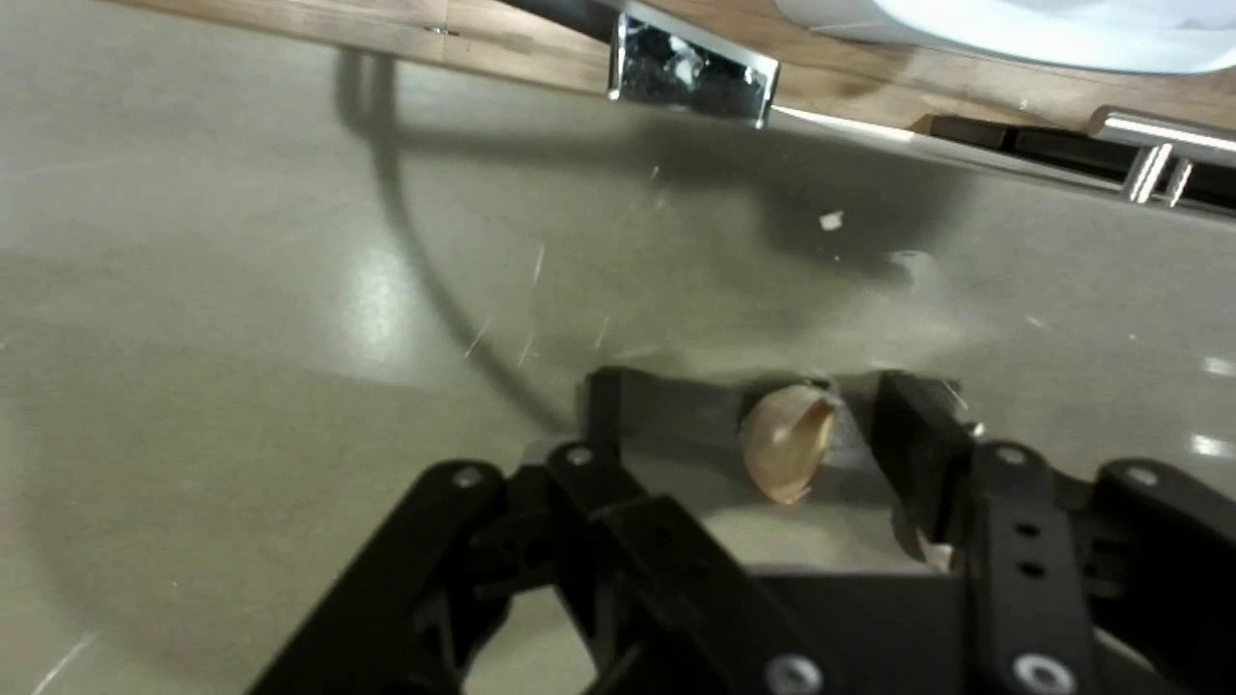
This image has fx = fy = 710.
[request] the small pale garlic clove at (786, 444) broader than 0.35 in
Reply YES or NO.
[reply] YES.
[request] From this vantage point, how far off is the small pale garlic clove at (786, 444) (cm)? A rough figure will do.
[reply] 16 cm.
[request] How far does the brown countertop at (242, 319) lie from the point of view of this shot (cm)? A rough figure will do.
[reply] 17 cm.
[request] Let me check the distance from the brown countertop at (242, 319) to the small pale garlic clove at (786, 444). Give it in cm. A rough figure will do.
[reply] 13 cm.
